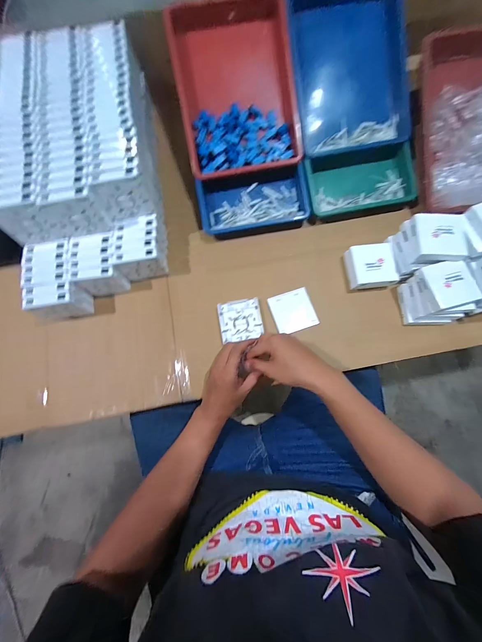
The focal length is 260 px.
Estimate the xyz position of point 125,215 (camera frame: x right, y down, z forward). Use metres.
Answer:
(-0.229, -0.208, 0.509)

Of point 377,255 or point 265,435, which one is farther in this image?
point 377,255

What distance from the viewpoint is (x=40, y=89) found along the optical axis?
1.570 feet

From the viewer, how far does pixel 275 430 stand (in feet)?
1.549

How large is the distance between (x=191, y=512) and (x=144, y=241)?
47.7 centimetres

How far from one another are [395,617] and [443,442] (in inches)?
50.99

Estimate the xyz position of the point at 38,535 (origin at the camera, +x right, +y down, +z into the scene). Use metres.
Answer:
(-0.857, 0.907, 1.087)

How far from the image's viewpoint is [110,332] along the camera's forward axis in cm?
57.2

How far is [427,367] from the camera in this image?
1.213 m

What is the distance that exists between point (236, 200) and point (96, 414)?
548mm

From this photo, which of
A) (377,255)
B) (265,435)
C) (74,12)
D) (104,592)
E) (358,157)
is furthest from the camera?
(74,12)

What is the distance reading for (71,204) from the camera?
442 mm

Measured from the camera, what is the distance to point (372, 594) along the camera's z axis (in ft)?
0.709

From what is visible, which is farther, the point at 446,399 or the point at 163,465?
the point at 446,399

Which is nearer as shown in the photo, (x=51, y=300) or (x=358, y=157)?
(x=51, y=300)

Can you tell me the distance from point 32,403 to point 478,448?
5.665ft

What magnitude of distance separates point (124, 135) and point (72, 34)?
0.257m

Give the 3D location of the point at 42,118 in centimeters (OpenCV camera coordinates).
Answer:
(-36.1, -36.7, 46.7)

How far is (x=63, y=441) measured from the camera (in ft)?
3.815

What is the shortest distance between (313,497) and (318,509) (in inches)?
0.59

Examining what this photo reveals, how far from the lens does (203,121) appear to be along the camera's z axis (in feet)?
1.812

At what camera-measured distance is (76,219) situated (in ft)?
1.558

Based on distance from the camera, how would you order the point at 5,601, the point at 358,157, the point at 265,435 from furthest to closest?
1. the point at 5,601
2. the point at 358,157
3. the point at 265,435
